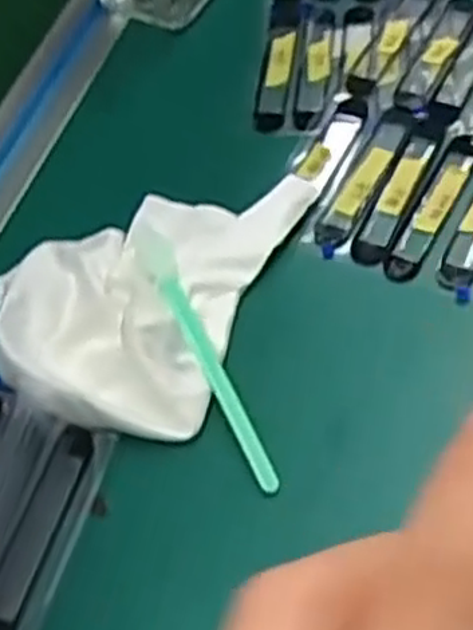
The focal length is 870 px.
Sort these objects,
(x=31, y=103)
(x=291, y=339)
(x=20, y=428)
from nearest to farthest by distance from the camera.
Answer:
(x=20, y=428)
(x=291, y=339)
(x=31, y=103)

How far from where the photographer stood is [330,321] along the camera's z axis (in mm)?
349

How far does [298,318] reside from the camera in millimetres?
352

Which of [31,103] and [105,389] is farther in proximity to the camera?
[31,103]

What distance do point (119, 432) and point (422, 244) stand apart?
0.471 ft

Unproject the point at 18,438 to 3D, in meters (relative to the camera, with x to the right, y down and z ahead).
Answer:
(-0.075, 0.043, 0.311)

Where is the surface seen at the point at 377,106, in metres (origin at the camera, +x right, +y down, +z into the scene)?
(0.065, -0.096, 0.403)

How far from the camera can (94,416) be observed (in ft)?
1.07

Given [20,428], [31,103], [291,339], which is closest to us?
[20,428]

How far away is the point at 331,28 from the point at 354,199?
110 mm

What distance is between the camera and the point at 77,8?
470mm

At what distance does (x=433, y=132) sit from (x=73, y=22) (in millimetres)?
204

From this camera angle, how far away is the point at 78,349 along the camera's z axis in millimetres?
349

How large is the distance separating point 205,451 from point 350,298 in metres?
0.09

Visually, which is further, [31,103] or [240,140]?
[31,103]

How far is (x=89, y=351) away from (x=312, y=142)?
0.459ft

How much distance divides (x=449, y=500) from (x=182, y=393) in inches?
9.03

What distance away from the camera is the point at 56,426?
329 millimetres

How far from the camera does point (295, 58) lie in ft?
1.40

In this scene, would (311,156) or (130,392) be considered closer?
(130,392)

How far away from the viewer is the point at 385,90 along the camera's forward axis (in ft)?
1.33

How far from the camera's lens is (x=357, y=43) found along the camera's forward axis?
42.9cm

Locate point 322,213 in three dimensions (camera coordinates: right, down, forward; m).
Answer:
(0.037, -0.043, 0.375)
